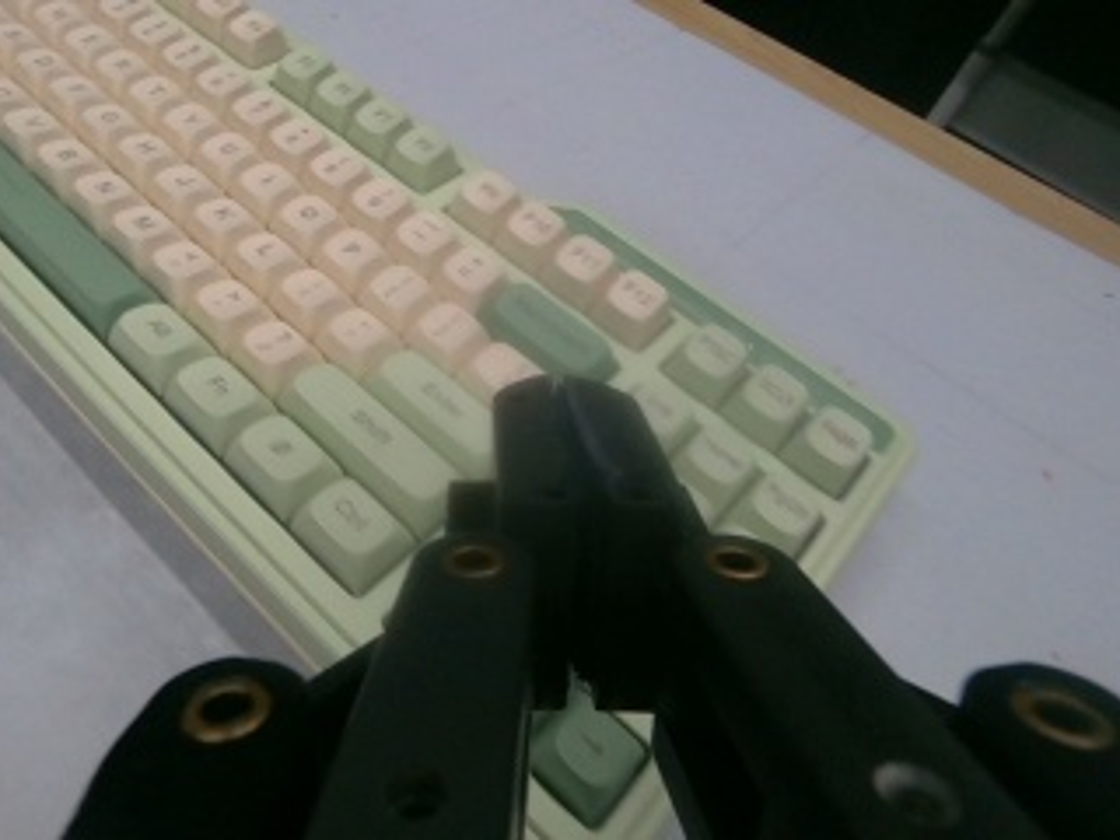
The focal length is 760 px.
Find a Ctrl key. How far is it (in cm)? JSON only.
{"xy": [586, 747], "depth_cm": 14.3}
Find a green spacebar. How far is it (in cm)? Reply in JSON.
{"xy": [78, 264], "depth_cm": 19.6}
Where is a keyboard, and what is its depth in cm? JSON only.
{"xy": [278, 281], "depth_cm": 20.4}
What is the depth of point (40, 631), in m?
0.165
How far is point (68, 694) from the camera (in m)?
0.158
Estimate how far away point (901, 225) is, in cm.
33.8
